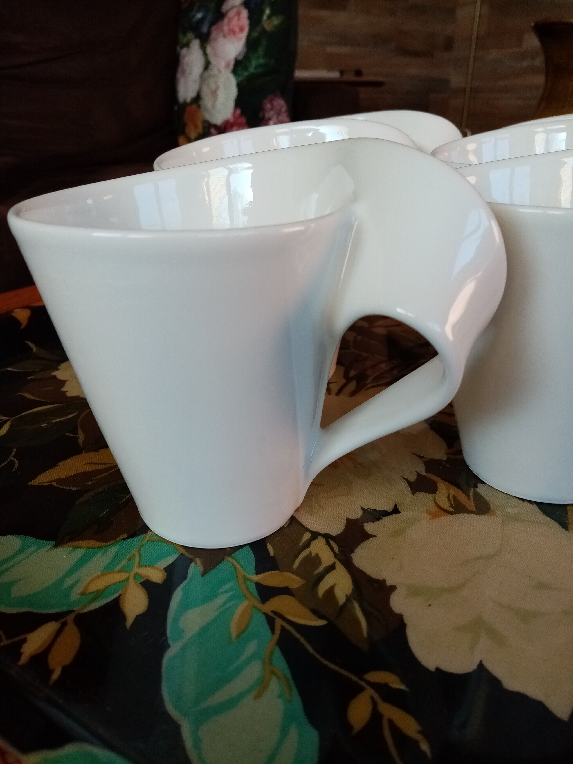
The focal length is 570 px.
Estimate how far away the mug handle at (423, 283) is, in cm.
16.2
